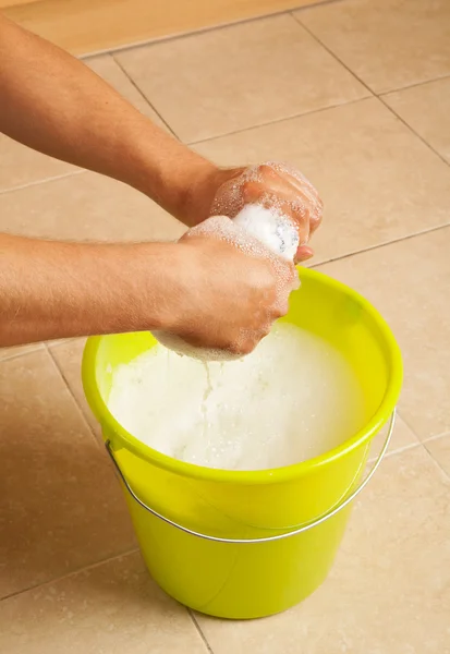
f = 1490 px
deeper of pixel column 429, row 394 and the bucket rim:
pixel column 429, row 394
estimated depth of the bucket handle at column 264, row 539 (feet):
4.5
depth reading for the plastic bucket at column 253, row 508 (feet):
4.4
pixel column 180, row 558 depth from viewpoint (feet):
4.7
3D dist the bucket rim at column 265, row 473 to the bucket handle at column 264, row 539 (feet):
0.3
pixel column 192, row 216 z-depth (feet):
4.7
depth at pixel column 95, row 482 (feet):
5.4
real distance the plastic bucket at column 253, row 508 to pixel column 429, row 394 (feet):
1.5
